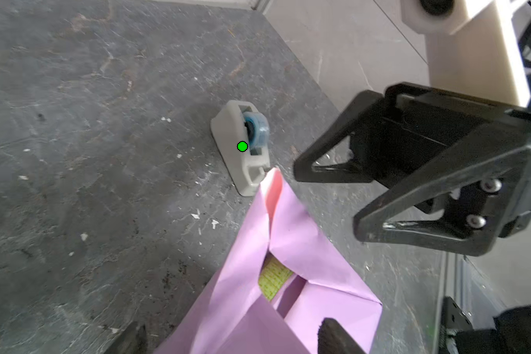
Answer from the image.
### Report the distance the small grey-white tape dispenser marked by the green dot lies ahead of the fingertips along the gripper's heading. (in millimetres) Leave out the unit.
260

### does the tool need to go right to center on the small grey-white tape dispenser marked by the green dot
Yep

